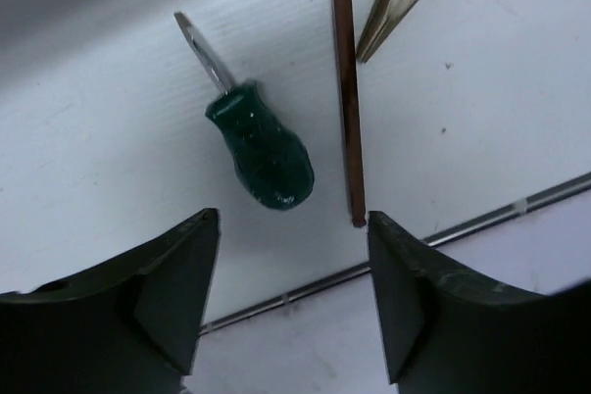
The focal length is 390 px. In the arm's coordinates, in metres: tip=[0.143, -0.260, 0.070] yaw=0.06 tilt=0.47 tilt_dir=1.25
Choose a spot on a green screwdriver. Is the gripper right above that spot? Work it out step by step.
Green screwdriver: pixel (262, 155)
Spot straight below the gripper: (282, 185)
Error right in the image ≈ -0.008 m
Error up in the image ≈ 0.015 m
Image right, in the arm's axes = (cos(yaw), sin(yaw)) = (cos(0.06), sin(0.06)) = (0.998, 0.060)
Image up, in the arm's axes = (-sin(yaw), cos(yaw)) = (-0.060, 0.998)
Move = error right × image right + error up × image up = -0.008 × (0.998, 0.060) + 0.015 × (-0.060, 0.998) = (-0.009, 0.014) m
New position = tip + move = (0.143, -0.260) + (-0.009, 0.014) = (0.134, -0.246) m
Distance to move = √((-0.009)² + 0.014²) = 0.017 m
Lined up (within 0.02 m)? 0.017 < 0.02, so yes
